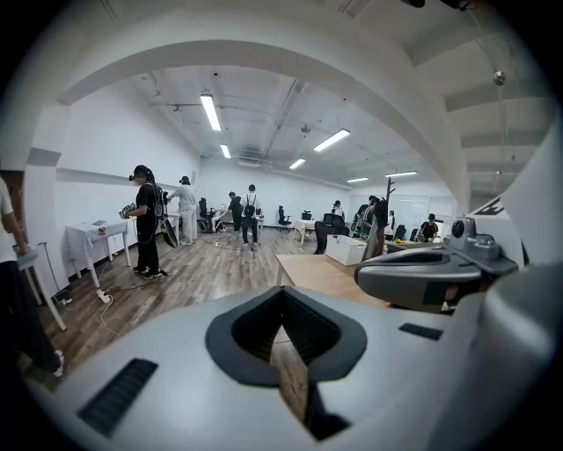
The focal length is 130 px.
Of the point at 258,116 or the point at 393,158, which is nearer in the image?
the point at 258,116

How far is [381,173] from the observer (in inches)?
197.08

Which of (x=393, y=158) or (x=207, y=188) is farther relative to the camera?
(x=207, y=188)

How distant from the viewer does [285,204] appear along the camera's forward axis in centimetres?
620.5

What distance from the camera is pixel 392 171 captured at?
4.724m

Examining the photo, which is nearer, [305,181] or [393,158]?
[393,158]

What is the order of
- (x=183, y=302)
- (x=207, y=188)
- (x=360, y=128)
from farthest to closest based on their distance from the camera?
(x=207, y=188)
(x=360, y=128)
(x=183, y=302)

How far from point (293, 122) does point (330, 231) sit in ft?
10.312

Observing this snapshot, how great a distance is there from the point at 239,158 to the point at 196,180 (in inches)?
82.08

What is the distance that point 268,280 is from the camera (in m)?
2.074

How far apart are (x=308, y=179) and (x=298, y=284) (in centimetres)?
609.4

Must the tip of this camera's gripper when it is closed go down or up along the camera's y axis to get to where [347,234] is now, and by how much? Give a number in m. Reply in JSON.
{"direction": "down", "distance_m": 0.099}

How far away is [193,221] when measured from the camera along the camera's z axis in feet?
9.873

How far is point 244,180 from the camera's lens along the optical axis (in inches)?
223.67

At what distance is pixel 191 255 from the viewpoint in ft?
7.874

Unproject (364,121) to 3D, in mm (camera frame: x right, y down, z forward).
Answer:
(2026, -2476, 2437)

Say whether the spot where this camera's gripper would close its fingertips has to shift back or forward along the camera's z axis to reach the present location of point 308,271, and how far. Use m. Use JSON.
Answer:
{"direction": "forward", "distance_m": 0.840}

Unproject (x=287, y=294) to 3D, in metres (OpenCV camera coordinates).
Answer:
(0.005, 0.056, 0.095)

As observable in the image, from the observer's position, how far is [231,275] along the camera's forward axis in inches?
80.80

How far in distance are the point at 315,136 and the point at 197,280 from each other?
4644 millimetres

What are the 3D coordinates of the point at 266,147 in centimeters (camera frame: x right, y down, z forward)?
(-58.2, -287.0, 464.0)

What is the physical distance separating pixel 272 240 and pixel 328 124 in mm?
3937

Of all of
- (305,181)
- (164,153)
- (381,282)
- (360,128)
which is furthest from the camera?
(305,181)

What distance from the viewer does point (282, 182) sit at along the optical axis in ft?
19.782

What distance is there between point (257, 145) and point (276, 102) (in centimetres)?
243.6

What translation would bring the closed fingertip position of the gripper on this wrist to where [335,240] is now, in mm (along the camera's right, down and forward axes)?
(533, 129, 1149)

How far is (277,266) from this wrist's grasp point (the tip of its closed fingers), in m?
2.668
